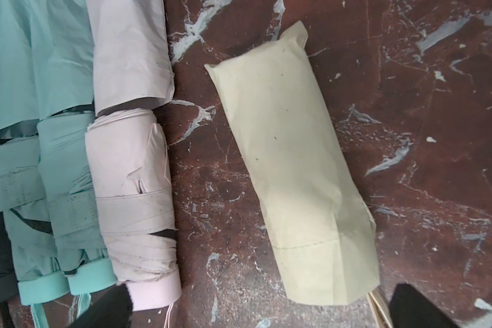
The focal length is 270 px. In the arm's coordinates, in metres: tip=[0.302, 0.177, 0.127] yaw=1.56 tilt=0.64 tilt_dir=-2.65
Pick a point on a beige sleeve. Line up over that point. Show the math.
Beige sleeve: at (297, 180)
Where the gripper would land: (301, 244)
Gap right in the picture ≈ -0.001 m
Gap up in the picture ≈ 0.037 m
Picture right, in the arm's axes = (cos(yaw), sin(yaw)) = (cos(1.56), sin(1.56)) = (0.011, 1.000)
Picture up, in the arm's axes = (-sin(yaw), cos(yaw)) = (-1.000, 0.011)
Move = gap right · picture right + gap up · picture up = -0.001 · (0.011, 1.000) + 0.037 · (-1.000, 0.011) = (-0.037, -0.001) m
Target = tip + move = (0.302, 0.177) + (-0.037, -0.001) = (0.265, 0.176) m
Distance to move = √((-0.037)² + (-0.001)²) = 0.037 m
Lined up already (within 0.02 m)? 0.037 ≥ 0.02, so no
